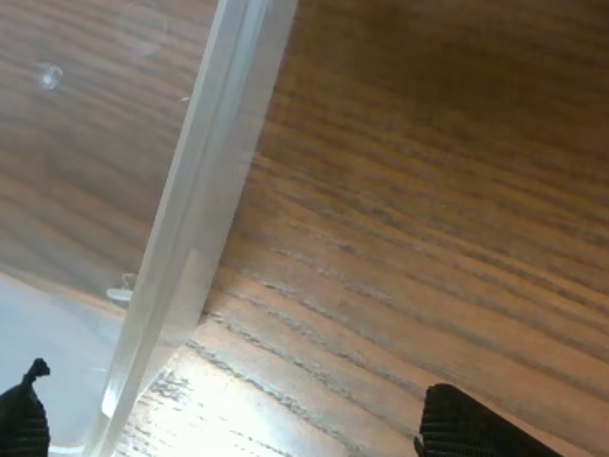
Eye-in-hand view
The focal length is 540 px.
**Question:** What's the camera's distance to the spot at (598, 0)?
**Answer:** The z-distance from the camera to the spot at (598, 0) is 18.5 cm.

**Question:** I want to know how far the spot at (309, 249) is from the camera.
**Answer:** Looking through the camera, the spot at (309, 249) is about 19.5 cm away.

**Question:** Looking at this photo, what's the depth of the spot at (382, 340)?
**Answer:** From the viewpoint of this photo, the spot at (382, 340) is 19.4 cm away.

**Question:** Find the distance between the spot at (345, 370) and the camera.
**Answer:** Measured from the camera, the spot at (345, 370) is 19.5 cm away.

